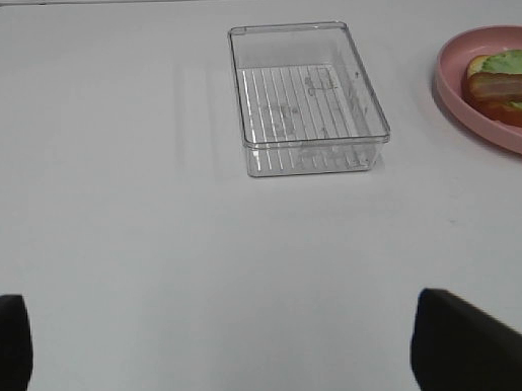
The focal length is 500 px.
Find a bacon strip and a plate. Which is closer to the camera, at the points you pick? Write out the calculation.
Bacon strip: pixel (488, 86), depth ≈ 51.9 cm
Plate: pixel (494, 40), depth ≈ 59.6 cm
Compare the depths: 51.9 < 59.6
Answer: bacon strip
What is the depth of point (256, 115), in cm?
54.0
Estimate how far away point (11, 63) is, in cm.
60.0
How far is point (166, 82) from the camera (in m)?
0.577
